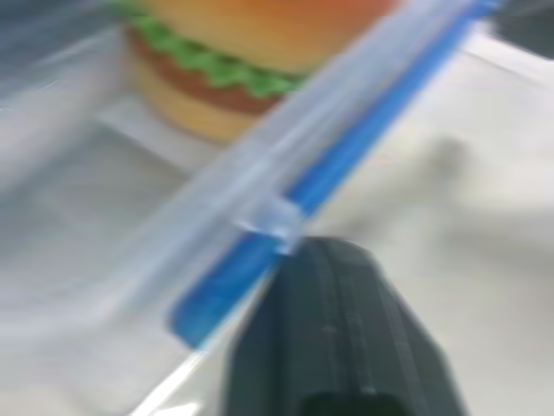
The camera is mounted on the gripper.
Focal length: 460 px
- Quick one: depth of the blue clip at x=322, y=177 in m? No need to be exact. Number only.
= 0.10
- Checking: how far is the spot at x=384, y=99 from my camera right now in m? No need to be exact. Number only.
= 0.13
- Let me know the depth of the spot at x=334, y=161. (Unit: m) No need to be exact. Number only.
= 0.11
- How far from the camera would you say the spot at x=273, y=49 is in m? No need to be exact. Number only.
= 0.13
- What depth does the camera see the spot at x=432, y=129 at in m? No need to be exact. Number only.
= 0.21
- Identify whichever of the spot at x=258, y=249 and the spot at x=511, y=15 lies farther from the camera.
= spot at x=511, y=15
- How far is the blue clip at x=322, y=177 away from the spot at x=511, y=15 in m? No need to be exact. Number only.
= 0.09
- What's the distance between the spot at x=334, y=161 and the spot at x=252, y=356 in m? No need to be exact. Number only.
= 0.06
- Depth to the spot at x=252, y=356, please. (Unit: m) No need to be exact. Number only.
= 0.06
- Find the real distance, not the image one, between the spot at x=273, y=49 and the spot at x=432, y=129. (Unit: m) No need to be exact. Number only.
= 0.11
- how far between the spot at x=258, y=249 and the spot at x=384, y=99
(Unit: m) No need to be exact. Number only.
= 0.06
